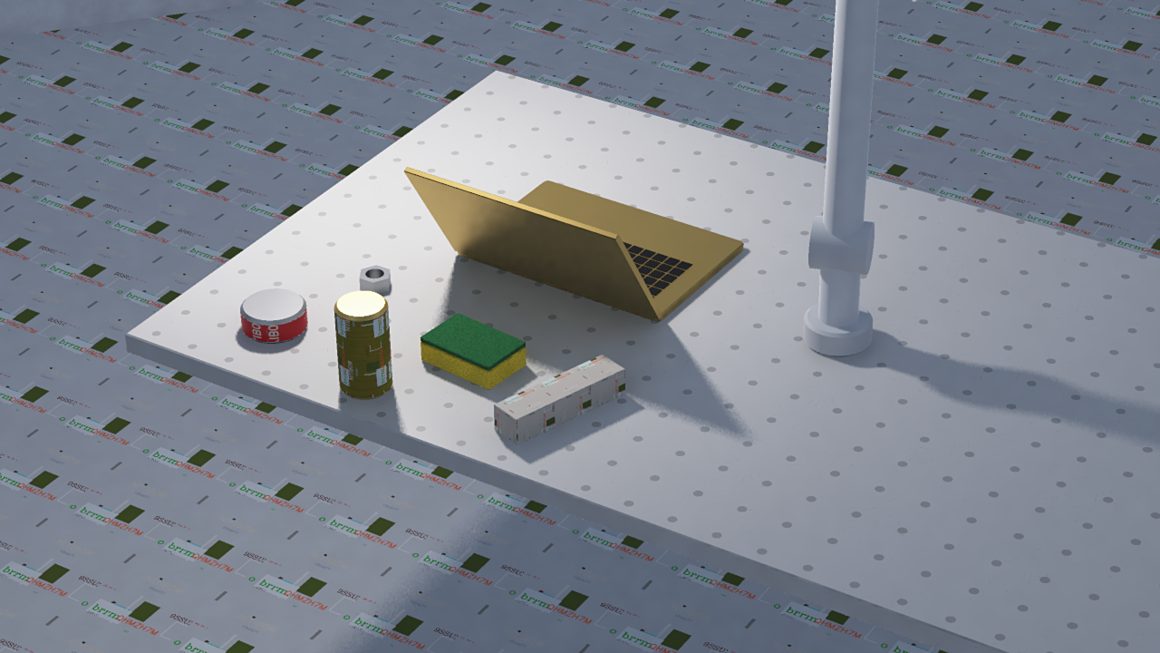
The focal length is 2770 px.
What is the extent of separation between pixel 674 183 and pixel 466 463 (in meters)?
0.708

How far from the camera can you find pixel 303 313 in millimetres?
3532

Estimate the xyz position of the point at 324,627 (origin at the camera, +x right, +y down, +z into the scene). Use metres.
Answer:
(-0.407, 0.480, 4.419)

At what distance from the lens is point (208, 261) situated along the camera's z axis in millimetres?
5375

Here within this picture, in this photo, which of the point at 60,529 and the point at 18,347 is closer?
the point at 60,529

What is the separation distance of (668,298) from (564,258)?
15.5 centimetres

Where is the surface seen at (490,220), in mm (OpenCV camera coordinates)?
(-114, -135, 3542)

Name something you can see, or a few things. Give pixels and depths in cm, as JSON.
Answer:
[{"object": "sponge", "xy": [473, 351], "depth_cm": 344.4}, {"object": "nut", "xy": [375, 279], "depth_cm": 361.8}]

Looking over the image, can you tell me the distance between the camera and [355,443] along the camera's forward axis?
485.1 centimetres

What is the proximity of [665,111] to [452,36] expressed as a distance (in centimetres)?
59.0

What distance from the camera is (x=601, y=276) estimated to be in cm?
352.0

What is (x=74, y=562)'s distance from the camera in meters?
4.570

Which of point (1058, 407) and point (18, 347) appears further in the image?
point (18, 347)

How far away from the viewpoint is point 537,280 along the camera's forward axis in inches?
143.46

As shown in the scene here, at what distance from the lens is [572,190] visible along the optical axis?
3.826m

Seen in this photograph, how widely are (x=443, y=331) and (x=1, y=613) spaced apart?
131.8 centimetres

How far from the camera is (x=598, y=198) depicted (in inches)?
149.92

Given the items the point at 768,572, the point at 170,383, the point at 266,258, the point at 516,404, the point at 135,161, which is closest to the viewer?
the point at 768,572
